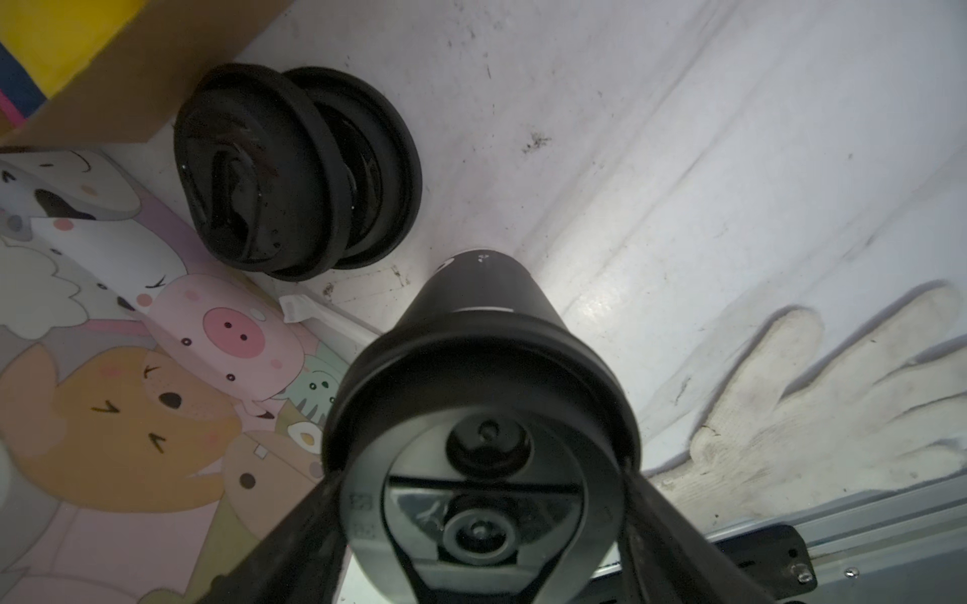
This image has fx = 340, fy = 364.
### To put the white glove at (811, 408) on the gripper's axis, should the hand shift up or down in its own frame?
down

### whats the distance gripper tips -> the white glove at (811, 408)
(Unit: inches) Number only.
9.2

